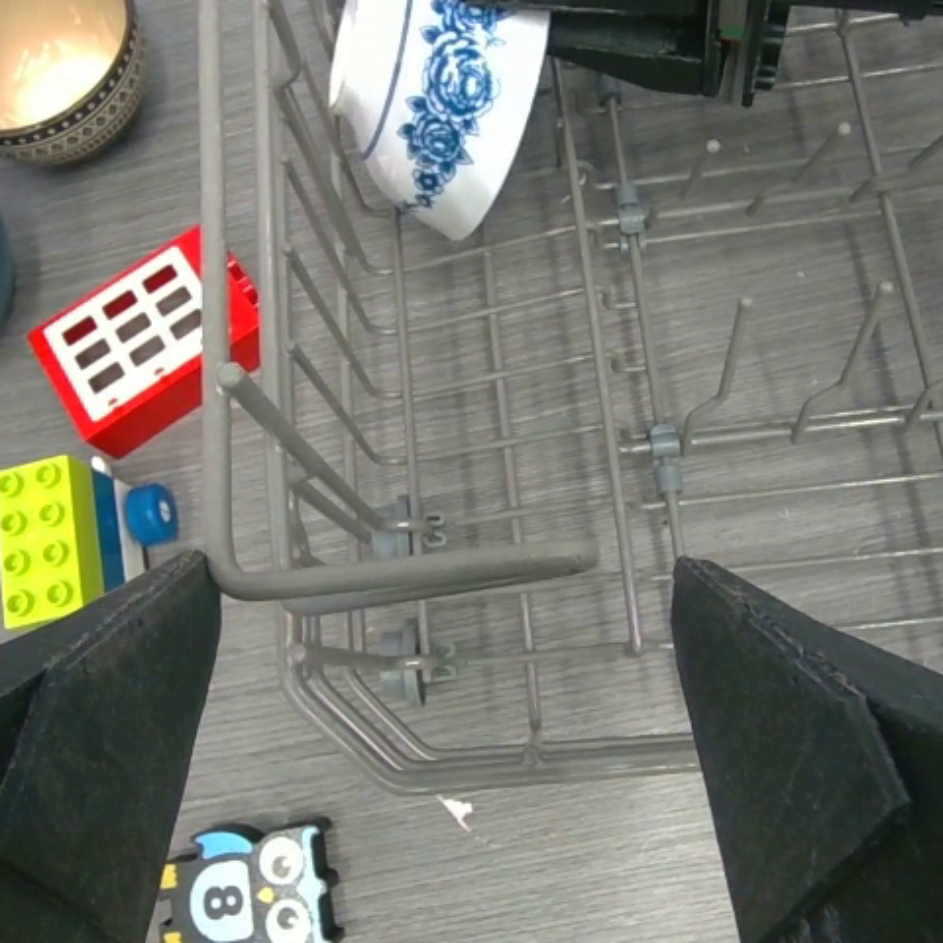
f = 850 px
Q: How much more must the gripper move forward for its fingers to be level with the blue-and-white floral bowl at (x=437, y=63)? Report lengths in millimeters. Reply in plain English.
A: Approx. 200 millimeters.
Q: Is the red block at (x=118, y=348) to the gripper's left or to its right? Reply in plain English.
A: From what I can see, left.
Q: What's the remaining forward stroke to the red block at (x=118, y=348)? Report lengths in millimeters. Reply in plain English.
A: It's 209 millimeters.
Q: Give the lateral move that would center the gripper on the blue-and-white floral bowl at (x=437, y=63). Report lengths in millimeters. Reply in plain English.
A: Looks like 4 millimeters left.
